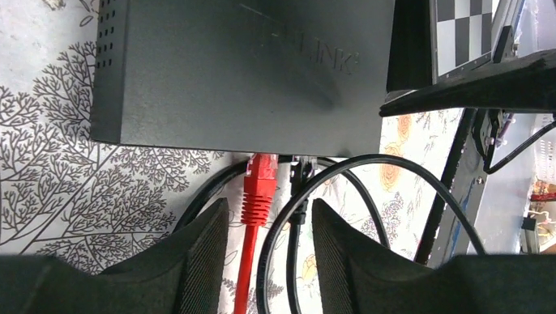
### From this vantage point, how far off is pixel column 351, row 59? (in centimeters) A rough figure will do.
18 cm.

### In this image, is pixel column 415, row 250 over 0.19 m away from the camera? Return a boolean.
True

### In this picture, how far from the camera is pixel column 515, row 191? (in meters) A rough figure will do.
0.71 m.

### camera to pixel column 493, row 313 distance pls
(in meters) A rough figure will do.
0.03 m.

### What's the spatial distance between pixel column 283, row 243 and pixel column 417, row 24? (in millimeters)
167 mm.

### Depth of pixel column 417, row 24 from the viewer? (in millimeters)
230 mm.

